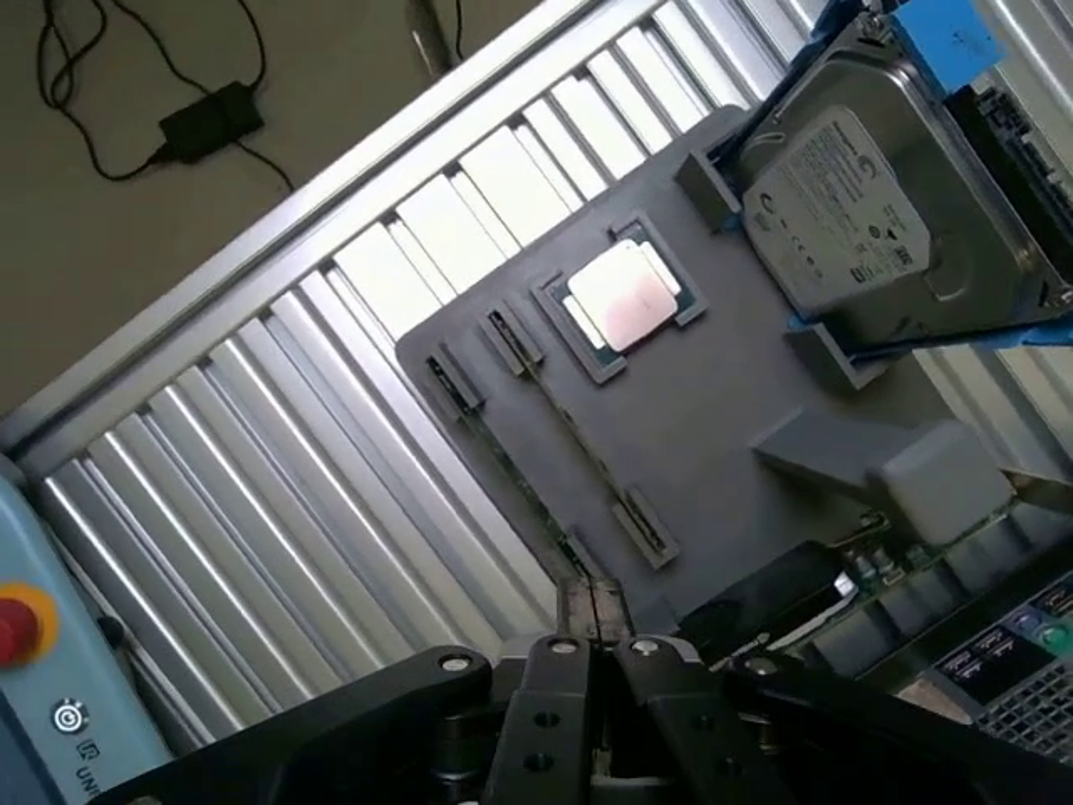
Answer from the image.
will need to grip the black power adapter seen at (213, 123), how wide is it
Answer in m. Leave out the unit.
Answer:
0.095
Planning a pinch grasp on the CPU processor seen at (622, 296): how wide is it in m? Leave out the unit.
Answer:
0.048
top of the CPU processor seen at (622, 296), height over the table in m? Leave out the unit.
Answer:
0.023
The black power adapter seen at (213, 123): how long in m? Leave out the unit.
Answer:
0.191
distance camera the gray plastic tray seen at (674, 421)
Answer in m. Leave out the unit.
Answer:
0.322
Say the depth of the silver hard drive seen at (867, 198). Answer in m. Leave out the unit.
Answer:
0.214
